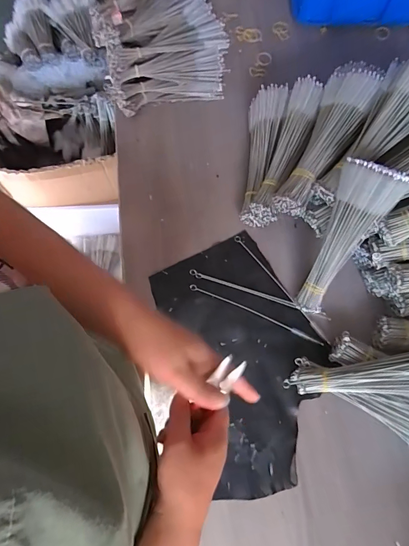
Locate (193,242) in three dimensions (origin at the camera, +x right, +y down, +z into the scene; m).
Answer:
(-0.019, -0.055, 0.643)

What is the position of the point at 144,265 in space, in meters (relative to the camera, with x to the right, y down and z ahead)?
(-0.106, -0.012, 0.624)

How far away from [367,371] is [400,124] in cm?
36.4

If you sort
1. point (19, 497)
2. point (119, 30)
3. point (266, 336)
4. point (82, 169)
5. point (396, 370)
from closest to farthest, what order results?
point (19, 497) → point (396, 370) → point (266, 336) → point (119, 30) → point (82, 169)

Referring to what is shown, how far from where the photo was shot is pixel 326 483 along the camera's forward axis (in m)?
0.53

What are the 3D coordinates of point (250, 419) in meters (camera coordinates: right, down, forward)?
(0.071, 0.229, 0.549)

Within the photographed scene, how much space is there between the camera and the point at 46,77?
1.08 m

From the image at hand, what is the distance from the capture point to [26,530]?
0.419 feet

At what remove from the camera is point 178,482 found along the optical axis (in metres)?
0.31

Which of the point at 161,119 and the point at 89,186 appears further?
the point at 89,186

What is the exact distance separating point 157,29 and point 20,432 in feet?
2.46

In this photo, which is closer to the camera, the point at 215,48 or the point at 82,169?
the point at 215,48

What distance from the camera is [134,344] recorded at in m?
0.32

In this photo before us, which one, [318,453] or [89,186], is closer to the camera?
[318,453]

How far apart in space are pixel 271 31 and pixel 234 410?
77.0 cm

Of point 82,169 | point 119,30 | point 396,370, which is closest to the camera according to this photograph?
point 396,370

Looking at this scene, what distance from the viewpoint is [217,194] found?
661 mm

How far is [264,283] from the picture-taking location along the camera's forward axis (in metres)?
0.61

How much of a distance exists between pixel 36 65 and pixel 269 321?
1.02 metres

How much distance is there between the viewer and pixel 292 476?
1.724 ft

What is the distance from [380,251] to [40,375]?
0.51m

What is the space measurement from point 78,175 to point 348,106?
708mm

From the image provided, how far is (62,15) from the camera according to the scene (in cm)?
105.7
